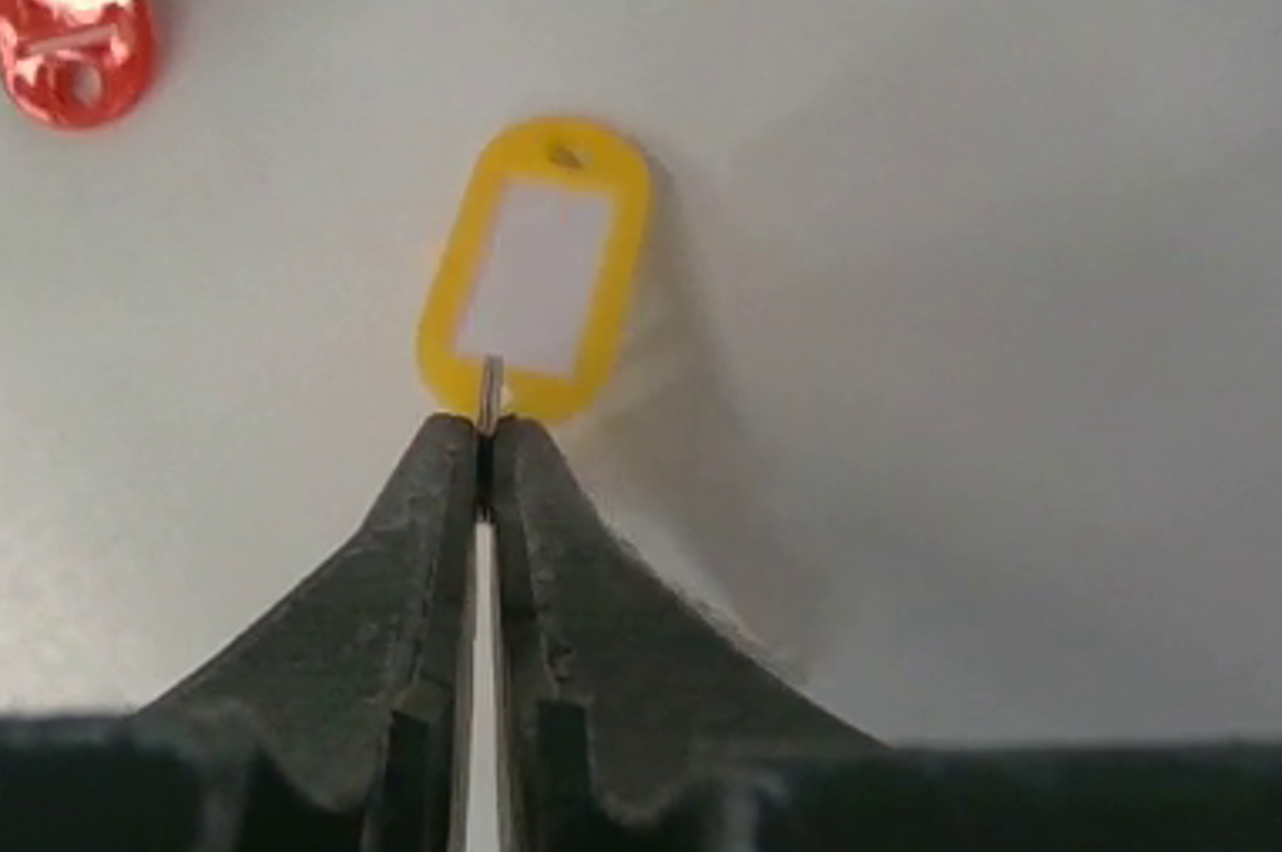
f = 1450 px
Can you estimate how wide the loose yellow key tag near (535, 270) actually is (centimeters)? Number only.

2.4

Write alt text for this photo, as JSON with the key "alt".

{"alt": "A dark two-fingered gripper at a yellow key tag over a pale surface, with a shiny red object in the top left corner."}

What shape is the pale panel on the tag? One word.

Rectangle

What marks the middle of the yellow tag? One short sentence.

It has a plain, pale panel with no clear writing on it.

